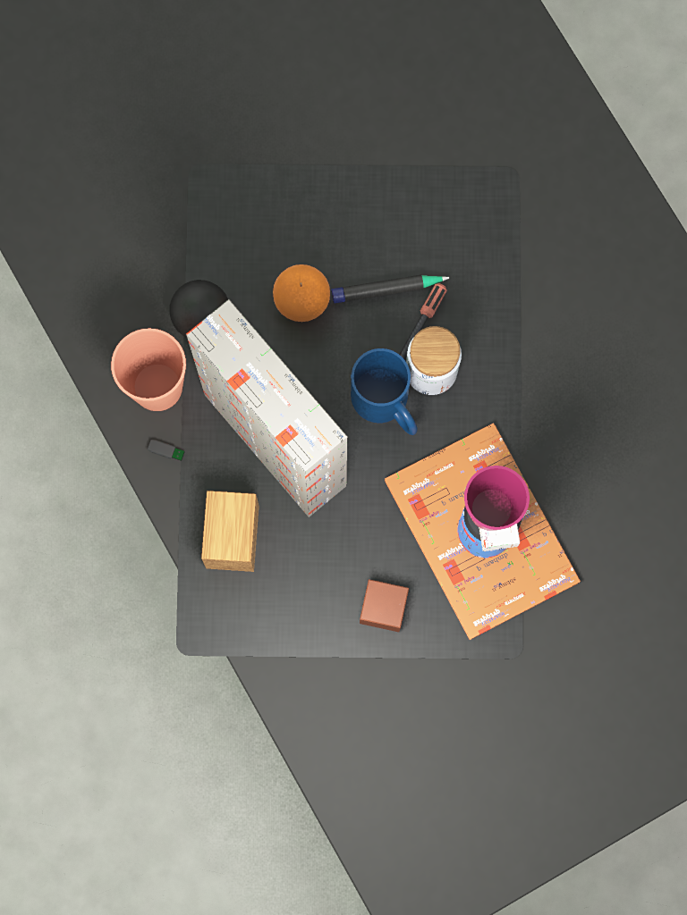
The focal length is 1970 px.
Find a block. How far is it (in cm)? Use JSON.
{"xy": [384, 606], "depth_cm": 228.4}
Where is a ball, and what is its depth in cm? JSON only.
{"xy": [194, 304], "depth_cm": 232.7}
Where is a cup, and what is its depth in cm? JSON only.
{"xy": [149, 368], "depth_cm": 238.4}
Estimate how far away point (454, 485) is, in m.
2.349
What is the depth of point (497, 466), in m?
2.122
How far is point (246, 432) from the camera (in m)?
2.278
